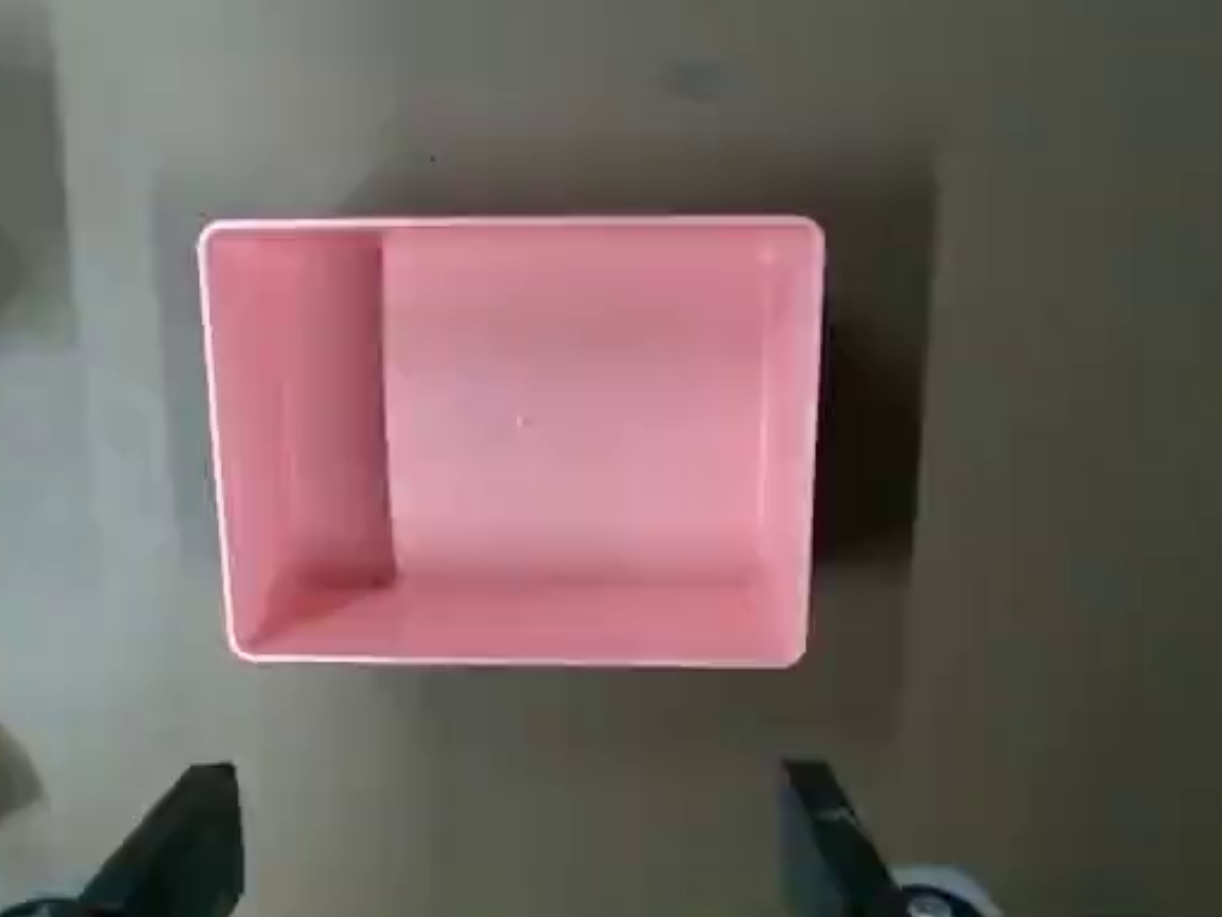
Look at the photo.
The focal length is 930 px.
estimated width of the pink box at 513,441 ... 32 cm.
